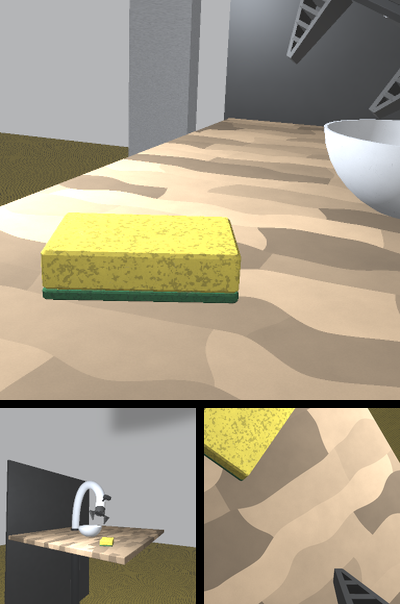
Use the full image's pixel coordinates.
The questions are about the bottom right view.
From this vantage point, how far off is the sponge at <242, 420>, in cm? 24.6 cm
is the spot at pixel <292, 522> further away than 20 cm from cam yes
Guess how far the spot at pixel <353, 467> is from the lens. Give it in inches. 13.2 in
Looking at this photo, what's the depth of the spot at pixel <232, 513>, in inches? 10.3 in
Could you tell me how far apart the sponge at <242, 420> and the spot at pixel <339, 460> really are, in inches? 5.4 in
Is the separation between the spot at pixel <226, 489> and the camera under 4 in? no
